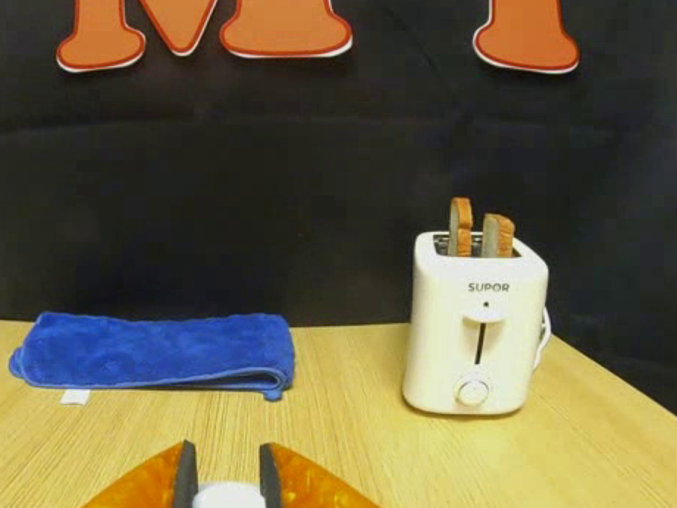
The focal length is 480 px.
what depth is the white toaster at pixel x=470, y=323 at
Report lengths in m.
about 0.386 meters
Need depth of the point at x=361, y=281 from the camera. Report lengths in m.
about 0.607 meters
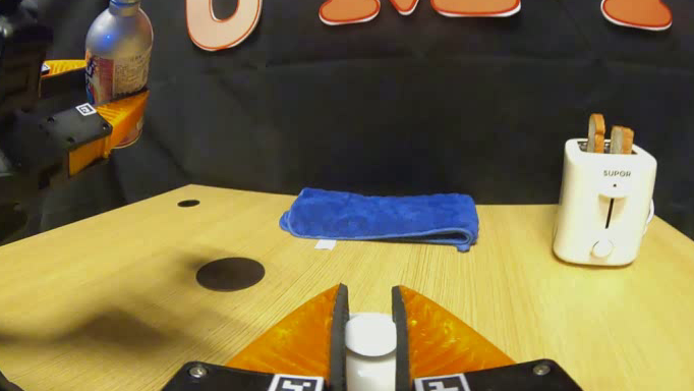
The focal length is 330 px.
what depth is the cream toaster at pixel x=604, y=203 at
Report lengths in m.
about 0.293 meters
Need depth of the folded blue cloth at pixel x=381, y=217 from the camera. Report lengths in m.
about 0.542 meters
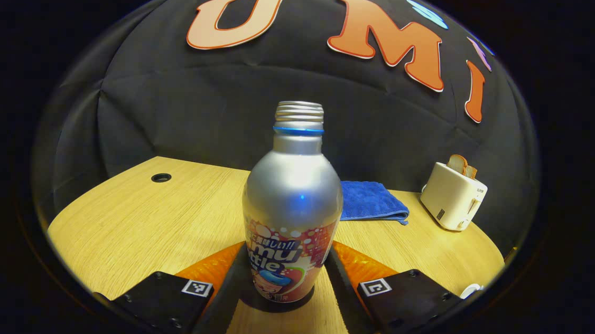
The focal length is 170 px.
what depth is the point at x=308, y=153 at
Report lengths in m.
about 0.087 meters
Need depth of the point at x=198, y=99 from the camera. Report lengths in m.
about 0.320 meters
